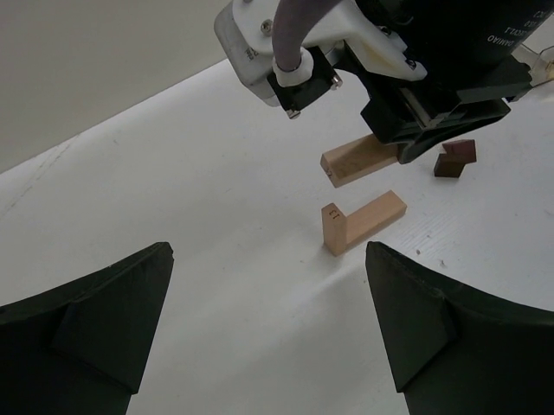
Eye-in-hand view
How wide is the small dark brown block at (451, 164), so I know how far to open the claw? Measure in centimetres. No need to be exact. Leave out the unit.
=> 3
